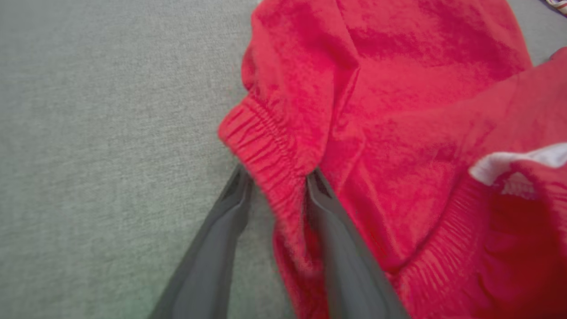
What distance separates the red shorts at pixel [400, 88] from the camera? In m, please. Round it.
0.12 m

Based on this photo, what's the distance between the red shorts at pixel [400, 88] and the spot at [418, 288]? In m, please. Round it.
0.10 m

How far away from the viewer does the spot at [241, 118] sit? In m, please. Round it.
0.09 m

Depth check: which is nearer the camera, the spot at [114, 74] or the spot at [418, 288]?
the spot at [418, 288]

please estimate depth for the spot at [127, 279]
In m, please. Round it.
0.08 m

Please give distance of the spot at [426, 148] from the spot at [127, 279]. In m, please. Round it.
0.14 m

how about the spot at [499, 223], is it farther than 0.04 m from the camera
yes

